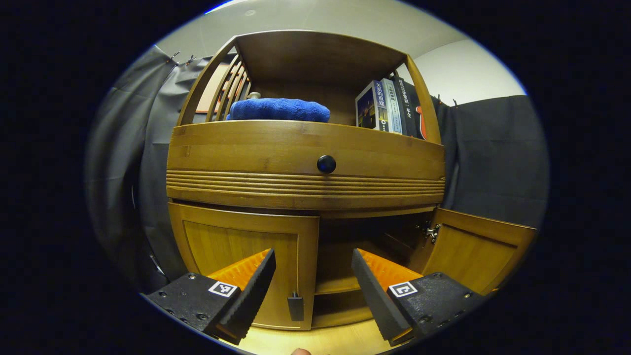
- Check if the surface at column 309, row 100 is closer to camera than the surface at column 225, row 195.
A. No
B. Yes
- A.
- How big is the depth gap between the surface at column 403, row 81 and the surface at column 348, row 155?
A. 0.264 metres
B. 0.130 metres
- B.
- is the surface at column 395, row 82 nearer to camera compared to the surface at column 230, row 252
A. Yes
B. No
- B.
